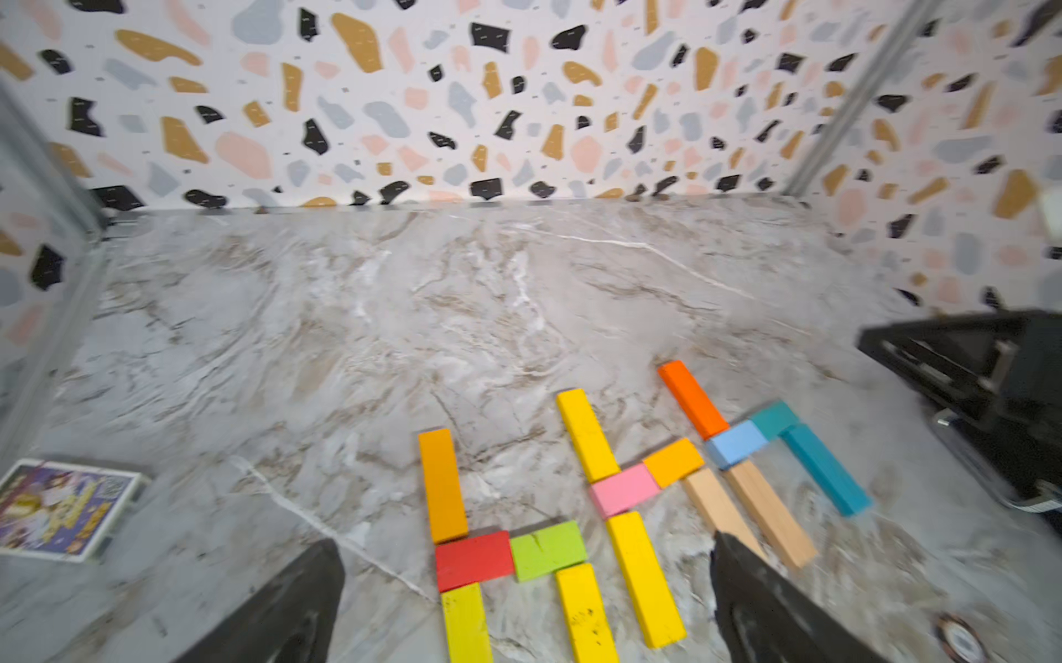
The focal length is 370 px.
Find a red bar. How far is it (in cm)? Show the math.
Position in the image: (470, 560)
Opposite edges: (436, 569), (511, 551)
Size in pixels = sqrt((511 - 436)**2 + (569 - 551)**2) = 77 px
Actual size ~ 5.9 cm
Distance = focal length * actual size / size in pixels = 370 * 5.9 / 77 = 28.4 cm
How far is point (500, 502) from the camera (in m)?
0.34
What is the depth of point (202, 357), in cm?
37.4
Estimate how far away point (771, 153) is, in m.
0.73
